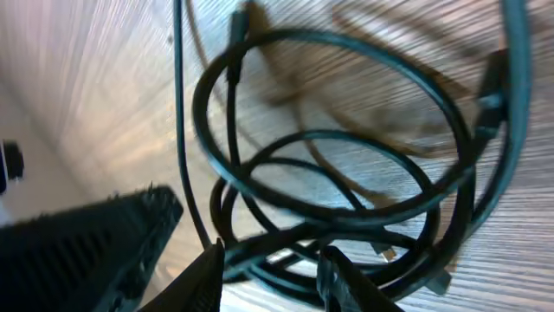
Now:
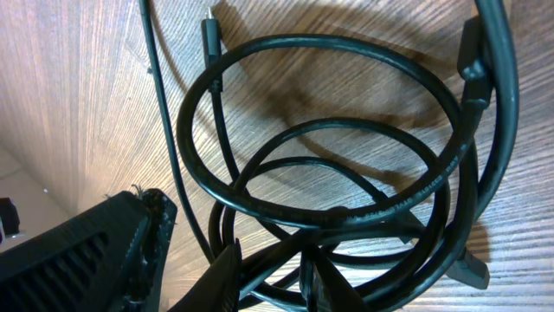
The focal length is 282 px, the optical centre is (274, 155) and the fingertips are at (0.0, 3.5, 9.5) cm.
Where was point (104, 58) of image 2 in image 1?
[124, 10]
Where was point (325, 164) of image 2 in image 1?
[320, 172]
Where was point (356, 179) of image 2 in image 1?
[345, 192]
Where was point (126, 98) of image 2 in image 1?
[139, 56]
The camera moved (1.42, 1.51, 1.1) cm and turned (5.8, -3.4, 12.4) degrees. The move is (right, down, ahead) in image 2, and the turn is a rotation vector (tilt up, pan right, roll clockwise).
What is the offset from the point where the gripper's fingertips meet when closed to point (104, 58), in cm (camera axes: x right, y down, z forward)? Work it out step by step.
Same point in image 1: (124, 10)
Lens distortion: small
Without the rotation = (124, 10) rotated by (-5.8, 3.4, -12.4) degrees = (128, 79)
Disparity in x = 128 - 104 = 24 px
Pixels from centre = 128 - 274 = -146 px
Depth = (focal length * move right - pixels from centre * move ahead) / disparity = (282 * 1.42 - (-146) * 1.1) / 24 = (400.44 - (-160.6)) / 24 = 561.04 / 24 = 23.4 cm
Right of the camera ≈ -14.3 cm
Down from the camera ≈ -8.1 cm
Offset = (right, down, depth) - fingertips = (-14.3, -8.1, 23.4) - (0.0, 3.5, 9.5) = (-14.3, -11.6, 13.9) cm
Between the fingers? no
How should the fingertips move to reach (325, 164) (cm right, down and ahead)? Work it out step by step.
Same point in image 1: (320, 172)
Lens distortion: small
Without the rotation = (320, 172) rotated by (-5.8, 3.4, -12.4) degrees = (344, 189)
Disparity in y = 189 - 164 = 25 px
Pixels from centre = 189 - 155 = 34 px
Depth = (focal length * move down - pixels from centre * move ahead) / disparity = (282 * 1.51 - 34 * 1.1) / 25 = (425.82 - 37.4) / 25 = 388.42 / 25 = 15.5 cm
Right of the camera = (x - centre x) * depth / focal length = (325 - 274) * 15.5 / 282 = 2.8 cm
Down from the camera = (y - centre y) * depth / focal length = (164 - 155) * 15.5 / 282 = 0.5 cm
Offset = (right, down, depth) - fingertips = (2.8, 0.5, 15.5) - (0.0, 3.5, 9.5) = (2.8, -3.0, 6.0) cm
Between the fingers? no
